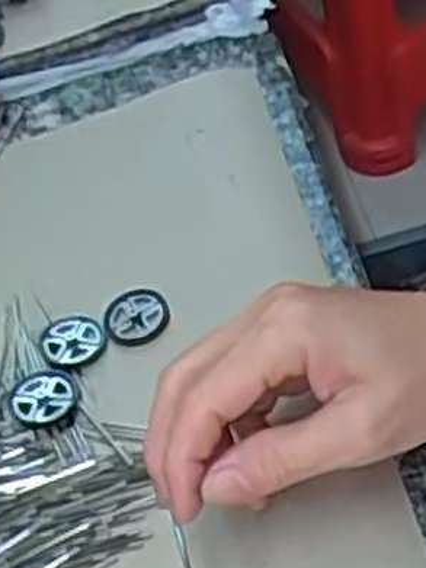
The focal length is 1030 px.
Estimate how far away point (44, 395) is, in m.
0.416
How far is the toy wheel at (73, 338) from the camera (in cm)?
43.6
